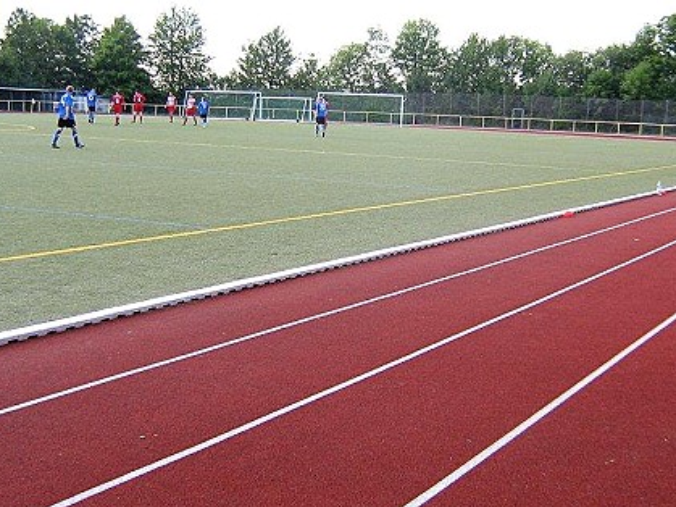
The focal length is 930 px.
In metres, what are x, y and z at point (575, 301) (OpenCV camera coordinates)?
(2.18, 0.44, 8.50)

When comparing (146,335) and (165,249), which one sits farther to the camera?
(165,249)

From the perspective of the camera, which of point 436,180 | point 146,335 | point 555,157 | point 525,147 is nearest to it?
point 146,335

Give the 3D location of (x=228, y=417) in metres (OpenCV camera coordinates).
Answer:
(-0.61, 0.91, 5.24)

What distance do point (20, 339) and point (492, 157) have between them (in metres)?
25.6

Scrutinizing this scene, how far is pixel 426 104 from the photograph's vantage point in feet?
244

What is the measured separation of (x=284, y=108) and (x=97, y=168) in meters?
53.1

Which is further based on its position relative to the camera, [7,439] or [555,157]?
[555,157]

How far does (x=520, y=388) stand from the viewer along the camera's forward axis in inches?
231

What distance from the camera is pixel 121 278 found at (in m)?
8.99

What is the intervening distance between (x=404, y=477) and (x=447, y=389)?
1.38 metres

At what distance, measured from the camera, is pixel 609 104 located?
68.1m

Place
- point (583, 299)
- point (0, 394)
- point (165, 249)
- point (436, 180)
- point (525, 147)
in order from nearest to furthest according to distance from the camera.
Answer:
point (0, 394) < point (583, 299) < point (165, 249) < point (436, 180) < point (525, 147)

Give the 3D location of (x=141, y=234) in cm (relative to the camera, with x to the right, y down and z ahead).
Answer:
(-245, -23, 1169)

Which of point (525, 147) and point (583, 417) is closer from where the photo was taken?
point (583, 417)

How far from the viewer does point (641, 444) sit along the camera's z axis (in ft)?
16.5

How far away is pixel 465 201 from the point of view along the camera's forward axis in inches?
667

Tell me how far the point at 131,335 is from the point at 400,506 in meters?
3.28

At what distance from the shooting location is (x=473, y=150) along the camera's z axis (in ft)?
114

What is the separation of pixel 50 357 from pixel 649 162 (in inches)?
1139

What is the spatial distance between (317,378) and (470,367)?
1.09 m

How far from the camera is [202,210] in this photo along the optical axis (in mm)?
14286

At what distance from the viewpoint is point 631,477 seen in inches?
180
